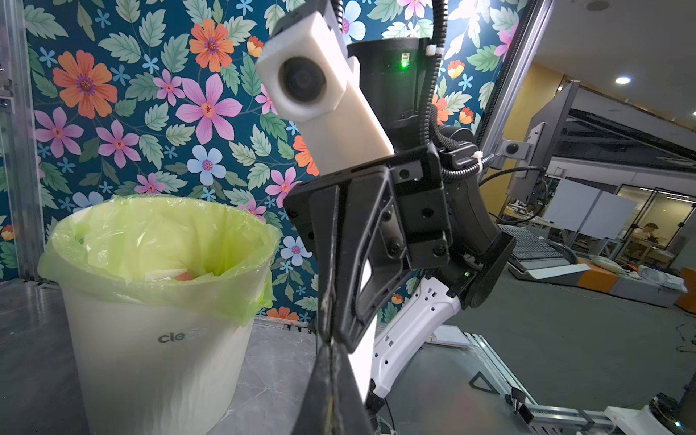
* **camera-nearest of point [142, 295] and point [218, 248]:** point [142, 295]
* **camera-nearest of point [483, 71] and the yellow-green liner at [150, 288]:** yellow-green liner at [150, 288]
* **camera-nearest of point [215, 371] and point [55, 269]:** point [55, 269]
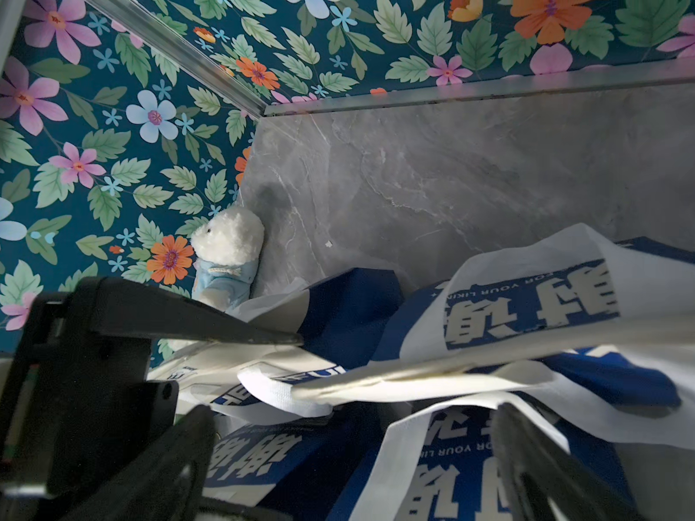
* **camera-nearest of the white plush toy at [228, 244] and point [313, 95]:** white plush toy at [228, 244]
* **camera-nearest of point [157, 202] and point [384, 138]:** point [384, 138]
* **camera-nearest of point [17, 375] and point [192, 31]:** point [17, 375]
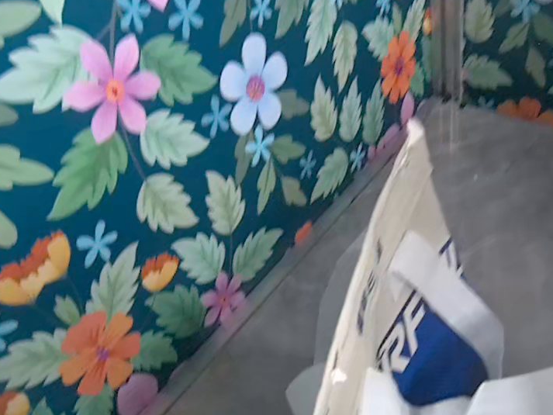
* **camera-nearest of point [536, 24] and point [206, 380]:** point [206, 380]
* **camera-nearest of point [250, 184] and point [423, 25]:** point [250, 184]
* **camera-nearest of point [361, 167] and point [347, 29]:** point [347, 29]
